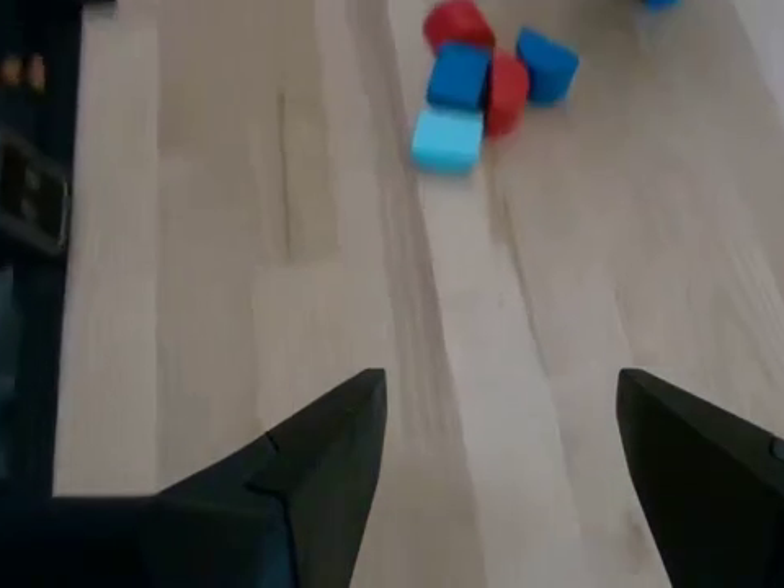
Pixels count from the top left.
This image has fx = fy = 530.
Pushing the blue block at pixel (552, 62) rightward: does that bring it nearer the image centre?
no
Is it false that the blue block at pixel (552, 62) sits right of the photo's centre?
no
